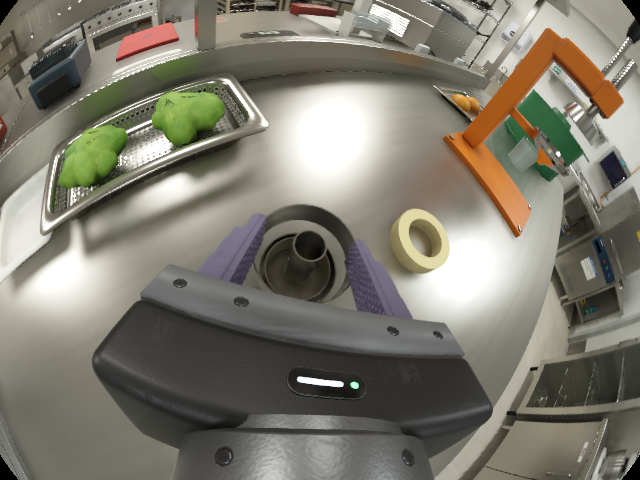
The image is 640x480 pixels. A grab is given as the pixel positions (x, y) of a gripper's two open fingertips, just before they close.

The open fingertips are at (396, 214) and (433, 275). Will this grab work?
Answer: Yes

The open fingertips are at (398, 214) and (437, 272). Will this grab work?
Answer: Yes

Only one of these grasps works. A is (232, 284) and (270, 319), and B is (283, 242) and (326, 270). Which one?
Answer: B

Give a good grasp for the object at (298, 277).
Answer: [[277, 246], [328, 272]]

